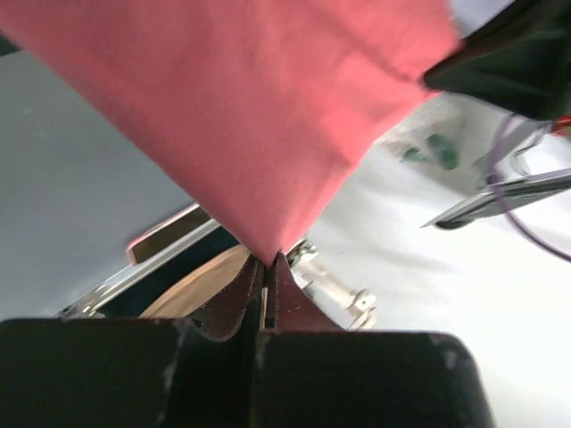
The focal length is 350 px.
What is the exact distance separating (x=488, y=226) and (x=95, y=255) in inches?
36.02

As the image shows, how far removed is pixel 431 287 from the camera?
108.5 centimetres

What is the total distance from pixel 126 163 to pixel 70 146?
0.07 metres

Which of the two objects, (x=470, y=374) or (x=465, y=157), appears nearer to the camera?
(x=470, y=374)

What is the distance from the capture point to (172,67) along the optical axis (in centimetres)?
18.2

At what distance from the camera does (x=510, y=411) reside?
1133mm

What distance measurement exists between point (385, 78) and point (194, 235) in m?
0.48

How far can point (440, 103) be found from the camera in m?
0.79

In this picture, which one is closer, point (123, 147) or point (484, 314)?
point (123, 147)

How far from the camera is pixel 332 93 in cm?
21.4

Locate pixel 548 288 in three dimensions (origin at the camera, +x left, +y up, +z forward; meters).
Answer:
(-0.704, -0.193, 0.921)

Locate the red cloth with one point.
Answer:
(259, 107)

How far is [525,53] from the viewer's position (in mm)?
190

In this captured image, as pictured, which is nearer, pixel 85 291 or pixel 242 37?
pixel 242 37

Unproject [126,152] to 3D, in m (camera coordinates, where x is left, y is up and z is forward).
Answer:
(0.158, 0.064, 0.347)

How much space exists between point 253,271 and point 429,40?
194 mm

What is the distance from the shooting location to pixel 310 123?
0.21m

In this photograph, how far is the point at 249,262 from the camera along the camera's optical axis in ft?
0.41
